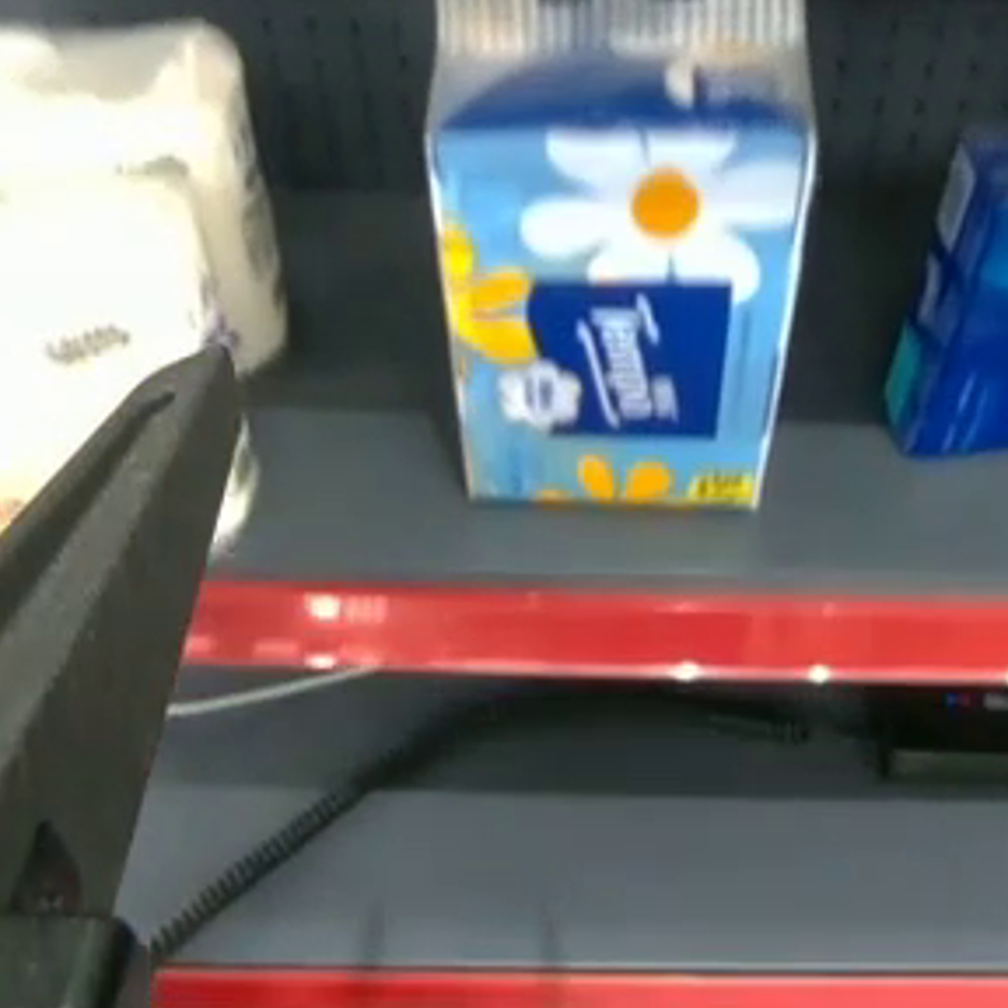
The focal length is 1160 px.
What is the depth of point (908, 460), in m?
0.552
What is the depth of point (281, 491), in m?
0.541
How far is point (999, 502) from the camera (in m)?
0.535
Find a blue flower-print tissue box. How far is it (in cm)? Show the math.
Pixel: (621, 89)
Endpoints: (435, 187), (810, 187)
Apparent span = 810 - 435 = 375 px
Actual span ≈ 13.0 cm
Distance from the camera = focal length × actual span / apparent span = 1160 × 13.0 / 375 = 40.2 cm
